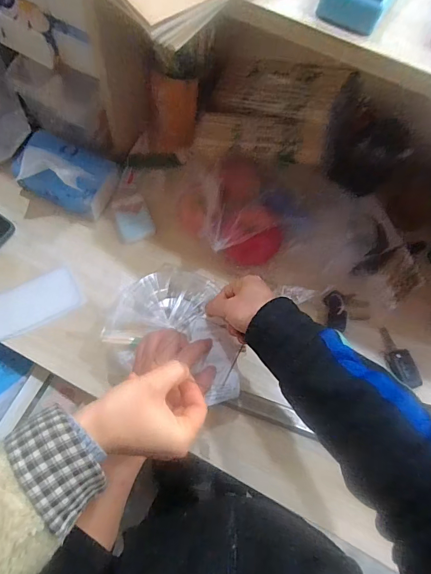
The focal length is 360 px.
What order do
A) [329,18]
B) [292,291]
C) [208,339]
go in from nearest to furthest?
1. [329,18]
2. [208,339]
3. [292,291]

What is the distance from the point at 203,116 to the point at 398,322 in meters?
0.450

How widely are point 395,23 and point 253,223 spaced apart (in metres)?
0.261

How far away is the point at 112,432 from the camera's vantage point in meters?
0.281

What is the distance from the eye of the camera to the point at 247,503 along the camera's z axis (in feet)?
1.626

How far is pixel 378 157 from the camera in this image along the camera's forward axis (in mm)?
618

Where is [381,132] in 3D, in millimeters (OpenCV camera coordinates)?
(239, -221, 604)

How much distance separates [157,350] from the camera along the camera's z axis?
439 millimetres

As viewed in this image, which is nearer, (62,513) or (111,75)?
(62,513)

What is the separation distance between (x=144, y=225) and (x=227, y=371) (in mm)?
291

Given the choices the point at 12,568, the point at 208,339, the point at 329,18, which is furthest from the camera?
the point at 208,339

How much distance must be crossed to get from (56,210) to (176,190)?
212 mm

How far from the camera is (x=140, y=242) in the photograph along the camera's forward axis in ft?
2.016

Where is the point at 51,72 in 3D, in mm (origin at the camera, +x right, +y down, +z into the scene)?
(-254, -322, 578)

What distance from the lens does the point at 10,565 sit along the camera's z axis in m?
0.221

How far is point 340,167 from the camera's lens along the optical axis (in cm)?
63.6

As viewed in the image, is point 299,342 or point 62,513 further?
point 299,342

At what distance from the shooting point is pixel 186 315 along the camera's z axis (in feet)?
1.621

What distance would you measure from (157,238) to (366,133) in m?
0.352

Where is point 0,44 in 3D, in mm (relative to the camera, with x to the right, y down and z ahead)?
(-323, -355, 560)

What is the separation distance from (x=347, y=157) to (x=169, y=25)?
1.329 feet

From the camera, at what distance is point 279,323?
0.380 meters

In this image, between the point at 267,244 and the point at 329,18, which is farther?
the point at 267,244
